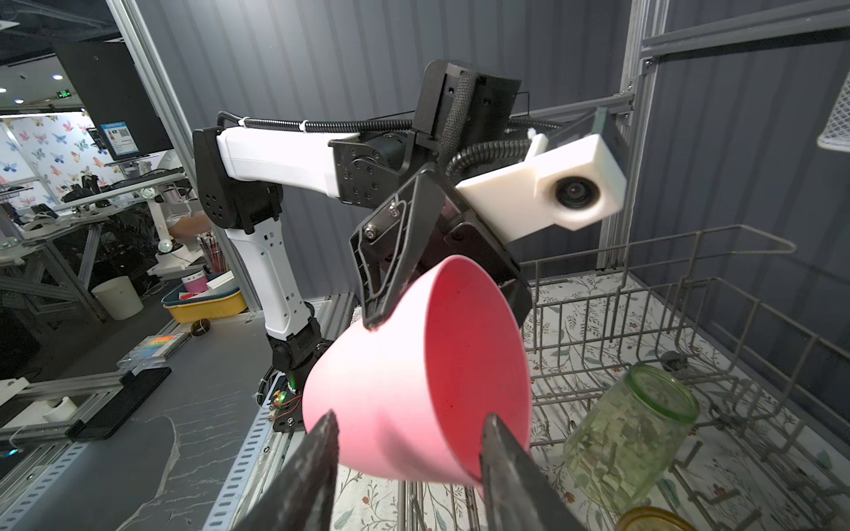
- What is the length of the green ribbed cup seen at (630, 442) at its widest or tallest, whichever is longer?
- About 16.9 centimetres
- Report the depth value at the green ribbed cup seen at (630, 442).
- About 29.3 centimetres
